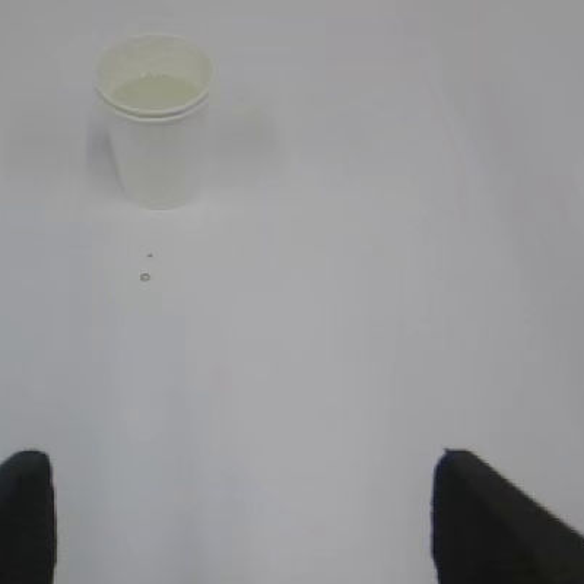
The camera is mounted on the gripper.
Along the viewing direction, how far away is the cup? about 45.6 cm
Looking at this picture, how long is the cup? about 10.5 cm
Planning a pinch grasp on the cup: how wide is it? about 5.7 cm
